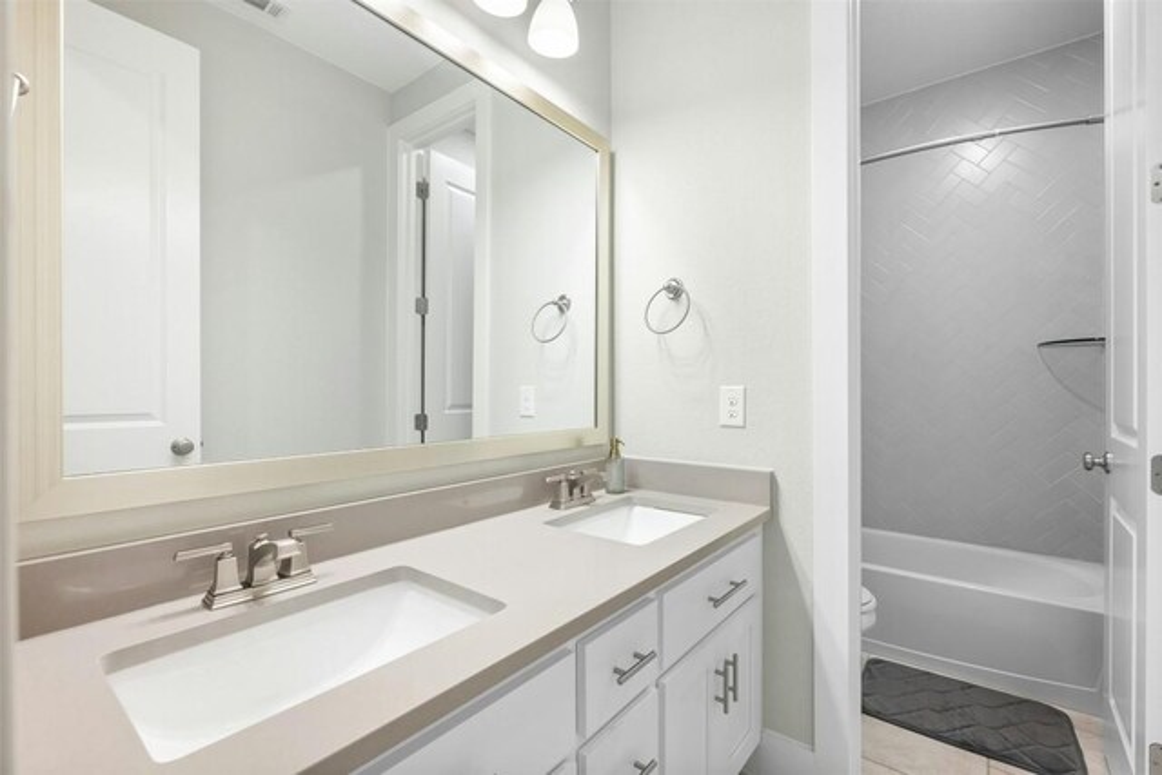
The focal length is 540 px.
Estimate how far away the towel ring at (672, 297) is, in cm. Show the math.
Edge pixels: (668, 279), (667, 335)
Real size ≈ 18.1 cm
Apparent size = sqrt((668 - 667)^2 + (335 - 279)^2) = 56 px
Distance = focal length * real size / apparent size = 540 * 18.1 / 56 = 174.5 cm
